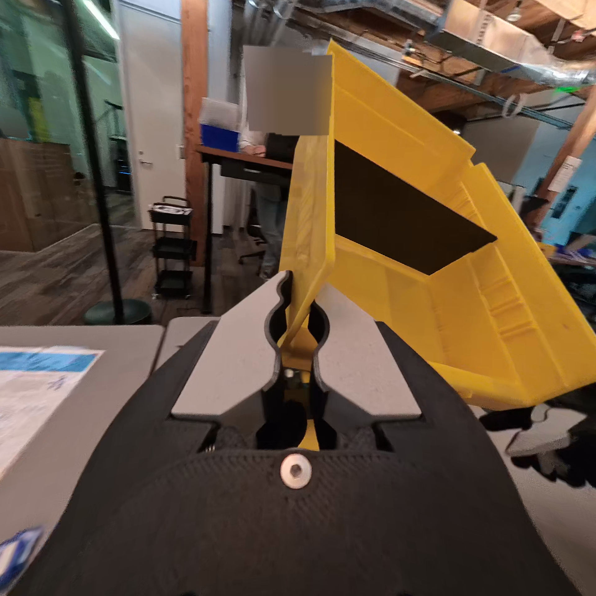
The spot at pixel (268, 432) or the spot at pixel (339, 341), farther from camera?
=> the spot at pixel (268, 432)
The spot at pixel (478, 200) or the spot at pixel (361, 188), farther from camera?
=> the spot at pixel (478, 200)
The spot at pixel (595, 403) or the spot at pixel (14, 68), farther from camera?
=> the spot at pixel (14, 68)
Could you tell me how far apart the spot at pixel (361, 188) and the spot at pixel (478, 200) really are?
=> approximately 16.0 centimetres
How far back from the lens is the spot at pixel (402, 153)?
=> approximately 30.2 centimetres
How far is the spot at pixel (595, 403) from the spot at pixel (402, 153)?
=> approximately 35.5 centimetres
